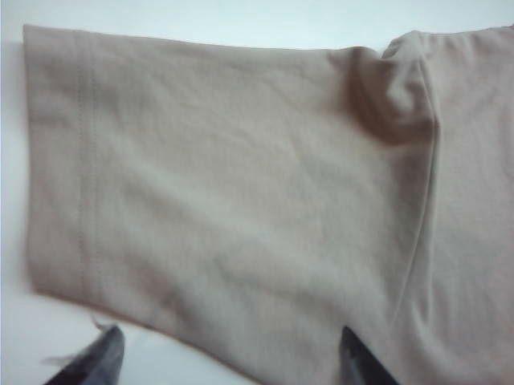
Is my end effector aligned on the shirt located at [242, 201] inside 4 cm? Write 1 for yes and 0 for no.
1
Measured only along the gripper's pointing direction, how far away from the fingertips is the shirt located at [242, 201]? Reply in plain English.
10.0 cm from the fingertips.
